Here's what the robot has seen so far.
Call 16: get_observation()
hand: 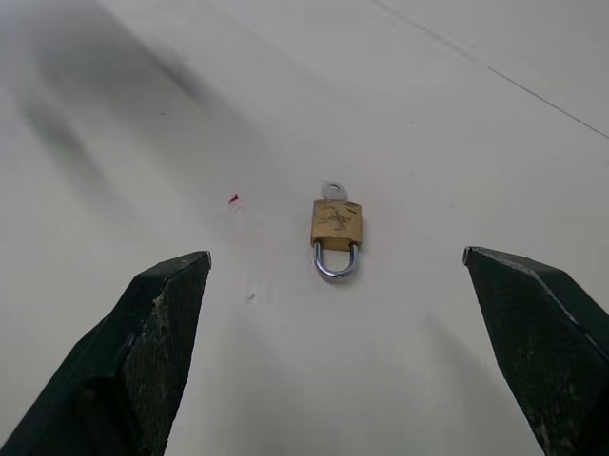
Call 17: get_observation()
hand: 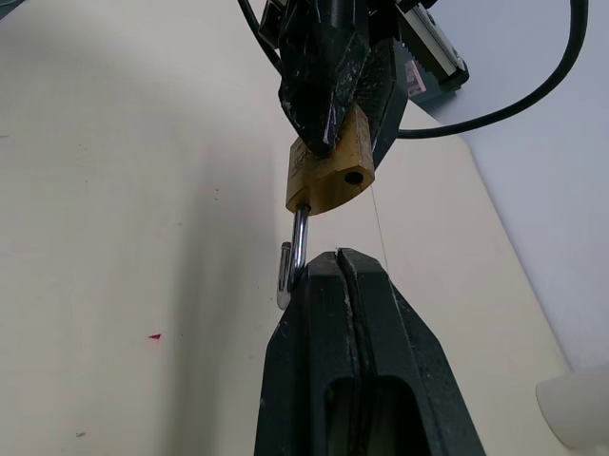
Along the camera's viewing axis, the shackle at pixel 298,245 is 9.4 cm out.
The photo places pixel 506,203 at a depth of 68.2 cm.
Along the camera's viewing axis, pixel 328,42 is 9.2 cm out.
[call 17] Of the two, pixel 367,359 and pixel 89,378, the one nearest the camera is pixel 367,359.
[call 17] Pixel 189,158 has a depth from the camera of 26.8 cm.
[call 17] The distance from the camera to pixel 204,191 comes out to 26.0 cm.
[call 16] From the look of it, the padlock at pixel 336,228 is 17.2 cm from the camera.
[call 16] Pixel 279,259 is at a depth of 17.3 cm.
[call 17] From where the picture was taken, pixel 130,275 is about 19.8 cm away.
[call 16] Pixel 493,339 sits 8.9 cm from the camera.
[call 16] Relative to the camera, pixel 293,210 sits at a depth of 19.0 cm.
